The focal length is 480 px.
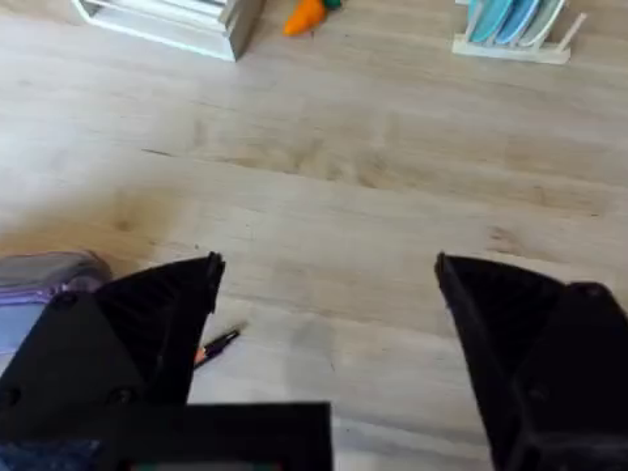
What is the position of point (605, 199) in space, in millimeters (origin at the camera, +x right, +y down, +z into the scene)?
(322, -40, 520)

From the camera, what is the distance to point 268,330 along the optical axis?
1.520ft

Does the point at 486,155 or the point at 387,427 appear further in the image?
the point at 486,155

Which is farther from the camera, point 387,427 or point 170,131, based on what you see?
point 170,131

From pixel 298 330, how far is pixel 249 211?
13.1 cm

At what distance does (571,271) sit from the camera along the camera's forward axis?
0.495 meters

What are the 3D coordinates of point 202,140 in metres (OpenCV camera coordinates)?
(-0.119, -0.102, 0.513)

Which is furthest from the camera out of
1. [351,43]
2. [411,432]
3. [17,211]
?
[351,43]

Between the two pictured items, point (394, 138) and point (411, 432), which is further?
point (394, 138)

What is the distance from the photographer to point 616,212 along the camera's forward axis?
51.6cm

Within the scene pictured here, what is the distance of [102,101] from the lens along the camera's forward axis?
52.7 centimetres

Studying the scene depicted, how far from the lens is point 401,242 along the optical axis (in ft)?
1.636

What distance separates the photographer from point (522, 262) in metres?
0.498

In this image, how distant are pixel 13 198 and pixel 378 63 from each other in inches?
16.81

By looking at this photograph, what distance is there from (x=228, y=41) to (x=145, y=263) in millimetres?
252

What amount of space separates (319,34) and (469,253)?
31.3cm

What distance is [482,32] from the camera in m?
0.536

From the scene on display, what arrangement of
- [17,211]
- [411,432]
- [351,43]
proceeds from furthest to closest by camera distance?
[351,43] > [17,211] > [411,432]

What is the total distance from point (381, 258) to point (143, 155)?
273 mm

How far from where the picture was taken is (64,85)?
1.748 ft

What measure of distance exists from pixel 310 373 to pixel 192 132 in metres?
0.279

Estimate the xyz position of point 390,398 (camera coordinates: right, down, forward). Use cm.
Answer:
(7.2, 15.3, 45.0)

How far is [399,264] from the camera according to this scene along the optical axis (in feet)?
1.613
